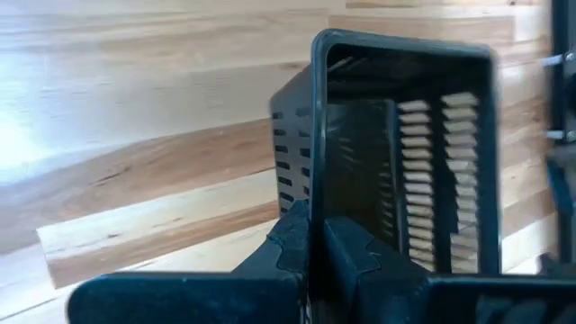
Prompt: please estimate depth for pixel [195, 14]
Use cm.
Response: 22.0cm

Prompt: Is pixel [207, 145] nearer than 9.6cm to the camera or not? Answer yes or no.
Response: no

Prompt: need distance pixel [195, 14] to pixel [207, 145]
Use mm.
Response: 99mm

